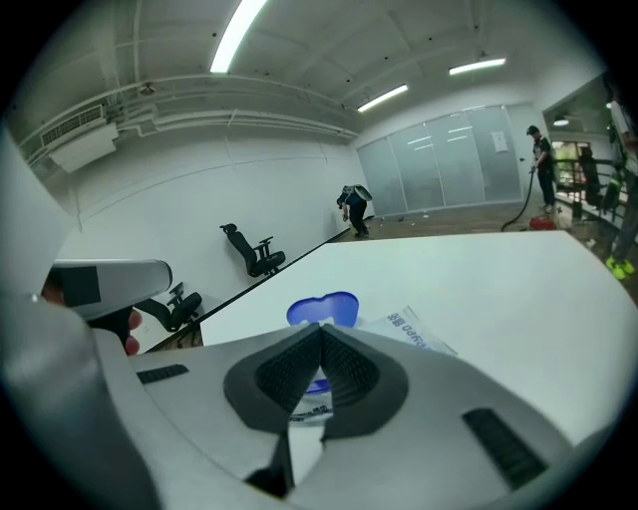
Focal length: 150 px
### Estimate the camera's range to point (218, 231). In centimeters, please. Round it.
Maybe 197 centimeters.

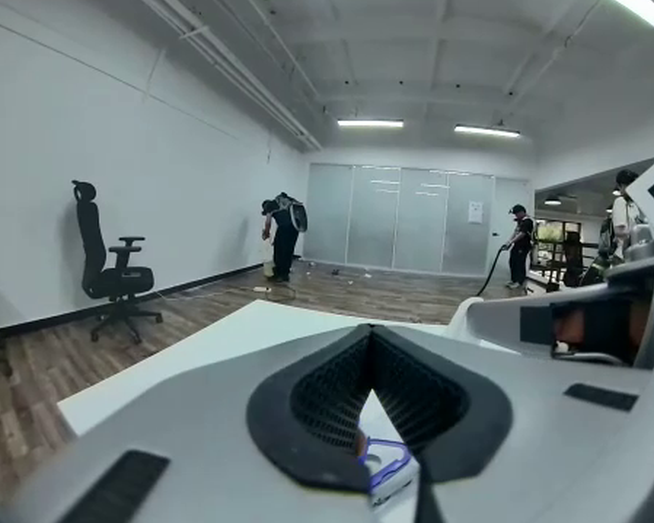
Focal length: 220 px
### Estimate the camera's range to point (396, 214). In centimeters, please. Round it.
Maybe 429 centimeters.

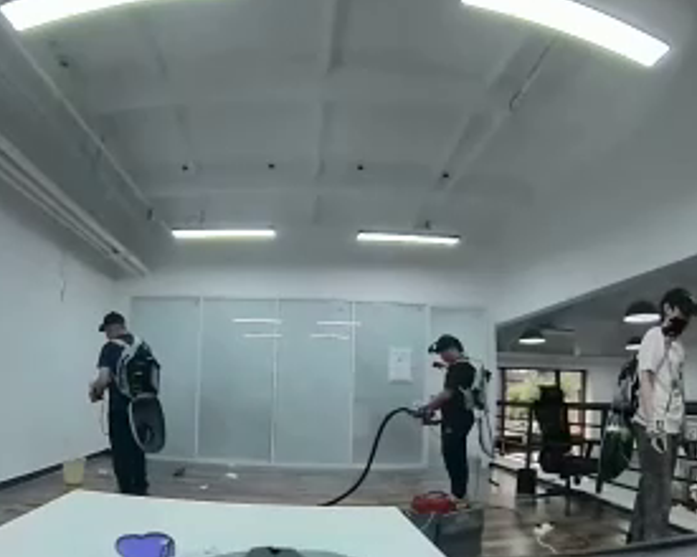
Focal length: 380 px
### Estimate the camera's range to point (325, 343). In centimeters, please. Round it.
Maybe 497 centimeters.

